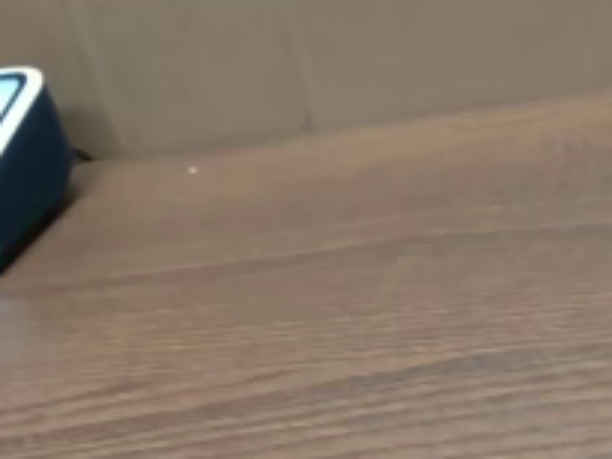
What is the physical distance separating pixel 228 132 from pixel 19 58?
0.16 meters

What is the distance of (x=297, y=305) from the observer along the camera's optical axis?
0.47 m

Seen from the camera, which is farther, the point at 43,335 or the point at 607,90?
the point at 607,90

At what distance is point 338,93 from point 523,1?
0.443 ft

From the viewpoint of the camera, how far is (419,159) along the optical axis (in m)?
0.58

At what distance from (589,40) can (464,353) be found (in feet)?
0.87

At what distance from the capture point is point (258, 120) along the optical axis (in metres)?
0.66

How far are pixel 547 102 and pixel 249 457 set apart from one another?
0.32 metres

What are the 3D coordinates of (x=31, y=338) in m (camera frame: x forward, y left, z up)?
(0.509, 0.141, -0.055)

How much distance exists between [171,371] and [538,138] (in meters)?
0.26

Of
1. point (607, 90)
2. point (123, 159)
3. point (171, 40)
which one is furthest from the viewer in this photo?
point (123, 159)

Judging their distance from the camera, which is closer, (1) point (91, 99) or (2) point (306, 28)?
(2) point (306, 28)

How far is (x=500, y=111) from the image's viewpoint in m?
0.61

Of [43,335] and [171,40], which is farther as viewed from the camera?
[171,40]

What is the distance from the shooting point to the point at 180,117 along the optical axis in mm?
675

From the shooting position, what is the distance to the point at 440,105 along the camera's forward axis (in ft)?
2.06

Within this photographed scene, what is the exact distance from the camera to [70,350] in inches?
19.35

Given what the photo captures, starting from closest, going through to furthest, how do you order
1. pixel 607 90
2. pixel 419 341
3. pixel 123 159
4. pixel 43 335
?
1. pixel 419 341
2. pixel 43 335
3. pixel 607 90
4. pixel 123 159

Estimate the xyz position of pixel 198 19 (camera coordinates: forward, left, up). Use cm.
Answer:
(63.3, 7.0, 13.9)

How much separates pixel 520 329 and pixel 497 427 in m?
0.06

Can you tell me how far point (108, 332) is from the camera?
496mm

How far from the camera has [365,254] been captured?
49.8 centimetres

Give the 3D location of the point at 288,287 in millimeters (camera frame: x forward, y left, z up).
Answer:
(491, 8, -28)
